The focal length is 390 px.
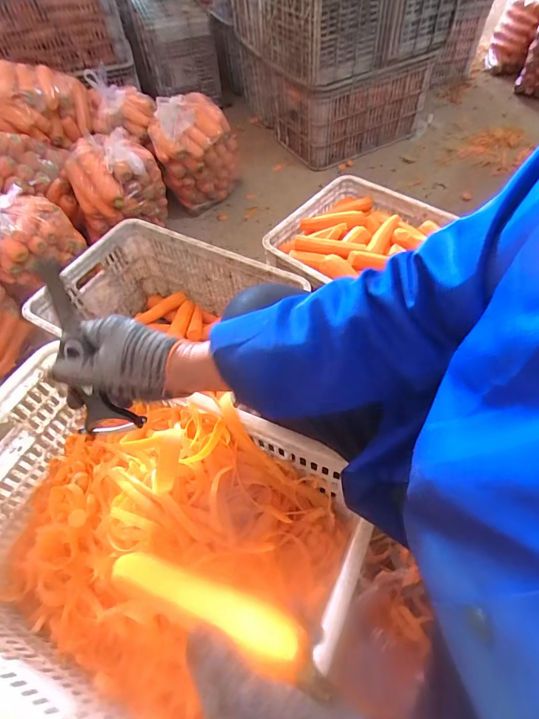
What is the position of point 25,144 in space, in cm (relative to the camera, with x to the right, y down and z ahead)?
(-72.8, -64.2, 116.5)

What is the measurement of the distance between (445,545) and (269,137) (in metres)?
2.009

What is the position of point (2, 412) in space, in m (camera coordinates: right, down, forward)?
(-0.442, 0.088, 0.645)

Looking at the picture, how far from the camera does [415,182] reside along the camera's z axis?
1.412 m

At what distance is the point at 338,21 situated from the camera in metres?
1.217

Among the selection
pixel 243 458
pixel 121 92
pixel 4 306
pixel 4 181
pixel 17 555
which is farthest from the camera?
pixel 121 92

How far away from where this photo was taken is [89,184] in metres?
1.153

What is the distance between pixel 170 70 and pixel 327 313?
2122mm

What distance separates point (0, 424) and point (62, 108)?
125.4 centimetres

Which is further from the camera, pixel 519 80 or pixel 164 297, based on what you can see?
pixel 519 80

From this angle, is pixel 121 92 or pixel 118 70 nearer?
pixel 121 92

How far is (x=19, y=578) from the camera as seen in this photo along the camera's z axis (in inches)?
27.45

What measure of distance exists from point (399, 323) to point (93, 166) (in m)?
1.144

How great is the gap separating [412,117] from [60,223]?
4.641ft

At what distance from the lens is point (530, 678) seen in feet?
0.668

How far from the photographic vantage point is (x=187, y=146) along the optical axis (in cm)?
122.7

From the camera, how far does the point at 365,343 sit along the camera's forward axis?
1.120 feet

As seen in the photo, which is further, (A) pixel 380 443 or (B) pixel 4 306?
(B) pixel 4 306

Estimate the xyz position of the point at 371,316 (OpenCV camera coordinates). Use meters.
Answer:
(0.088, -0.037, 0.337)

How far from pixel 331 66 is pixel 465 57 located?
2.950 feet

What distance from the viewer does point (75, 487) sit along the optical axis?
67.8 cm

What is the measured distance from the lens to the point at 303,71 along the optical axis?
54.89 inches

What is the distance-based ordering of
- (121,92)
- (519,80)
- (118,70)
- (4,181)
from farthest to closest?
(118,70)
(519,80)
(121,92)
(4,181)
